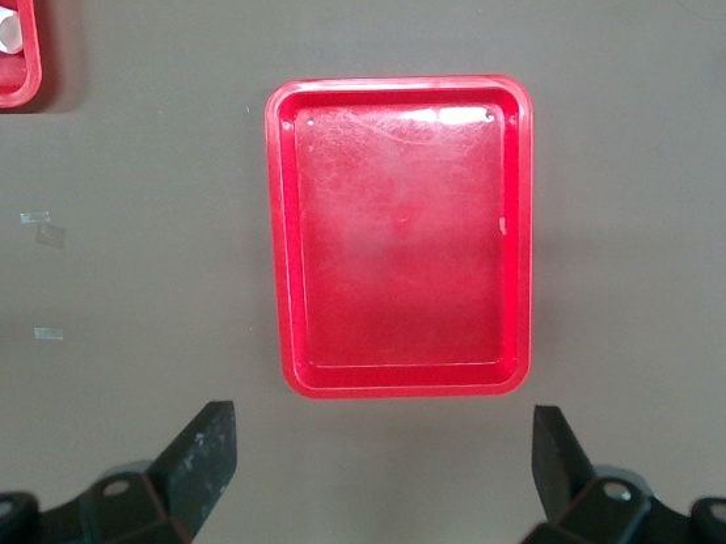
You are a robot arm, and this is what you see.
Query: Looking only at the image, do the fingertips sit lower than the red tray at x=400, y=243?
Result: Yes
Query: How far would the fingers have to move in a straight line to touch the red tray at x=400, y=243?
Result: About 386 millimeters
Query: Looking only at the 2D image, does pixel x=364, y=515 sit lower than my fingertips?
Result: Yes
